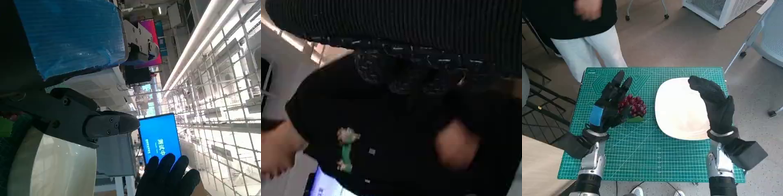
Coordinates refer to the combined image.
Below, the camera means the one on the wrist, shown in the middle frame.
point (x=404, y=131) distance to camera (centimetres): 62.2
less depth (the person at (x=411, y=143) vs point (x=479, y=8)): point (x=479, y=8)
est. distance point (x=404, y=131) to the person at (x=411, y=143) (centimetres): 2.9
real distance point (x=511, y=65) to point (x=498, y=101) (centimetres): 60.2
